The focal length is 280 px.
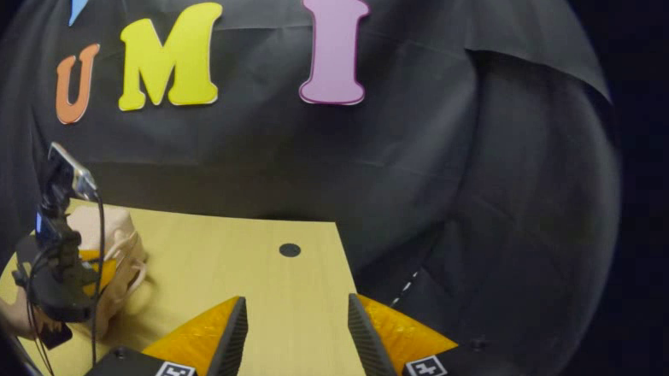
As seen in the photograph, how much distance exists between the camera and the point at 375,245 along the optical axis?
953 mm

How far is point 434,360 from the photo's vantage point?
7.6cm

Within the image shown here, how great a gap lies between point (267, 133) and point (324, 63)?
0.858 ft

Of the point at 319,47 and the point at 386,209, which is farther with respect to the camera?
the point at 386,209

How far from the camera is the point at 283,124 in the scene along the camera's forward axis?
0.725m

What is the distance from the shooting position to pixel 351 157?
80.0 cm

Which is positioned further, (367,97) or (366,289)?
(366,289)

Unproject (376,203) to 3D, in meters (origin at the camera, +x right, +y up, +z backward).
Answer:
(0.134, -0.054, -0.881)

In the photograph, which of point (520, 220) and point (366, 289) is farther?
point (366, 289)

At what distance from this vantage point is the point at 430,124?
80.7cm

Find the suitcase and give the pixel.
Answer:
[115, 225]

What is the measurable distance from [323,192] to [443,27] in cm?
70.0

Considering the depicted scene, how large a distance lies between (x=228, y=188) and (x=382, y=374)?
30.89 inches

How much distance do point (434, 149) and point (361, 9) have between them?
505 mm

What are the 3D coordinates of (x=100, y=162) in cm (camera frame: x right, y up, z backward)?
(-75.2, 11.5, -67.8)

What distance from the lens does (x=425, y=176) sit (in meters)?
0.871

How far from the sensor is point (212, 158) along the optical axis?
29.16 inches

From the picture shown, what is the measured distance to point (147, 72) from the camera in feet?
1.967
